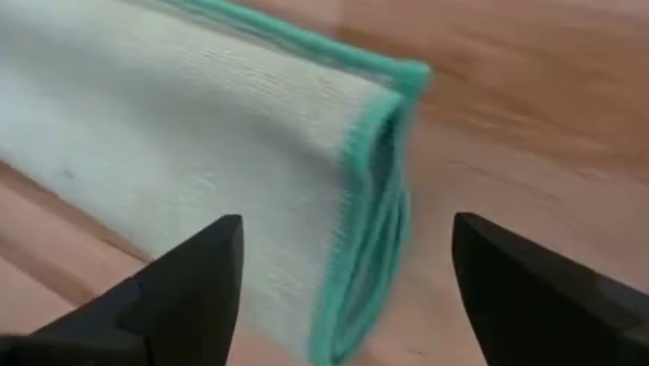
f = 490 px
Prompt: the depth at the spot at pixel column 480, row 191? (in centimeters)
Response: 13.2

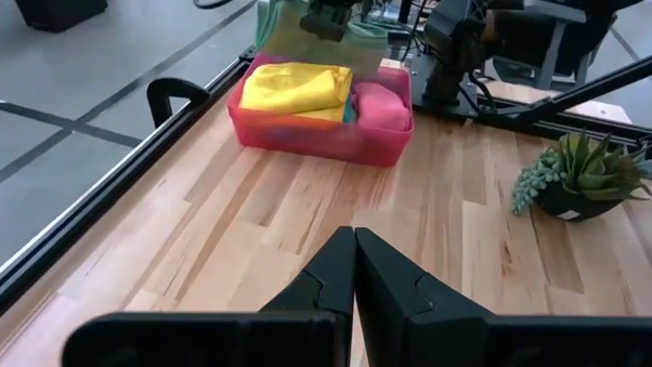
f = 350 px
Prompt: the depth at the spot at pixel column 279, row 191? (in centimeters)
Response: 44.9

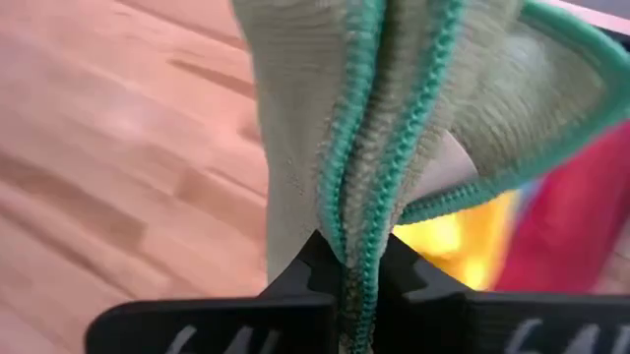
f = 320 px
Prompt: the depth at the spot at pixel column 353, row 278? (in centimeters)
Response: 7.3

